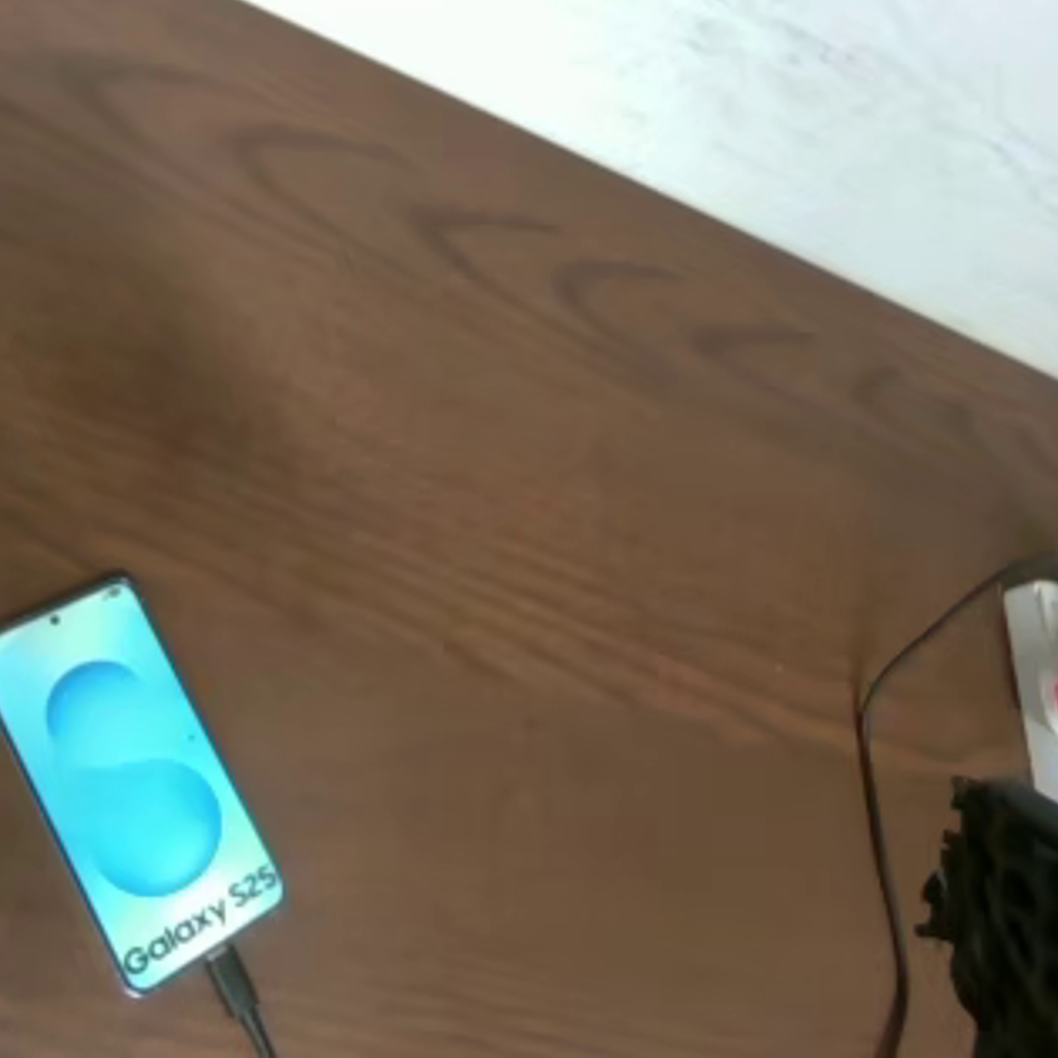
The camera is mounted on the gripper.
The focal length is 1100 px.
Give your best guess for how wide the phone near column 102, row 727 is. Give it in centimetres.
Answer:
about 6.6 cm
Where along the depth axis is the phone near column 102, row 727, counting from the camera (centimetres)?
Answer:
about 42.4 cm
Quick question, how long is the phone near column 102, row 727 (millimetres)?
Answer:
about 145 mm
